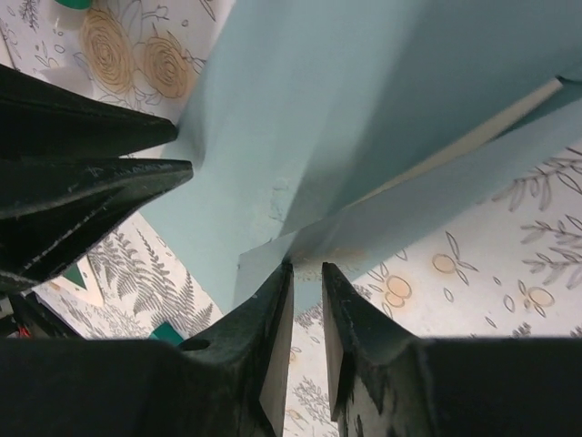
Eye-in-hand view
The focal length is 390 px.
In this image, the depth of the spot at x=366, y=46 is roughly 12.7cm.
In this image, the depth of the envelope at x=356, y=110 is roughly 13.9cm.
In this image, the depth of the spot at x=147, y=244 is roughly 26.2cm.
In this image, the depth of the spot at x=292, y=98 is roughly 15.1cm.
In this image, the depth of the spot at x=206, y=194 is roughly 20.5cm.
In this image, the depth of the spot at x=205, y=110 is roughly 17.9cm.
